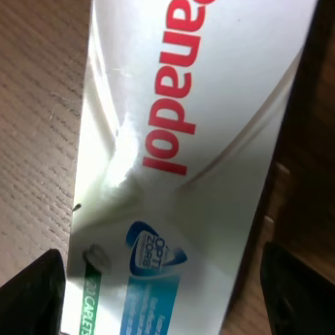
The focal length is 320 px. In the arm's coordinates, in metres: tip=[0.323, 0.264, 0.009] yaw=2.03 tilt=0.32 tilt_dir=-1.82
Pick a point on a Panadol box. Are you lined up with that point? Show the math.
Panadol box: pixel (178, 131)
Going straight down, the gripper lands at: (154, 274)
Gap right in the picture: about 0.007 m
Gap up in the picture: about 0.044 m
Picture right, in the arm's axes = (cos(yaw), sin(yaw)) = (cos(2.03), sin(2.03)) = (-0.443, 0.896)
Picture up, in the arm's axes = (-sin(yaw), cos(yaw)) = (-0.896, -0.443)
Move = gap right * picture right + gap up * picture up = 0.007 * (-0.443, 0.896) + 0.044 * (-0.896, -0.443) = (-0.043, -0.013) m
Target = tip + move = (0.323, 0.264) + (-0.043, -0.013) = (0.280, 0.251) m
Length of the move = sqrt((-0.043)^2 + (-0.013)^2) = 0.045 m
Lined up (within 0.02 m)? 0.045 >= 0.02, so no
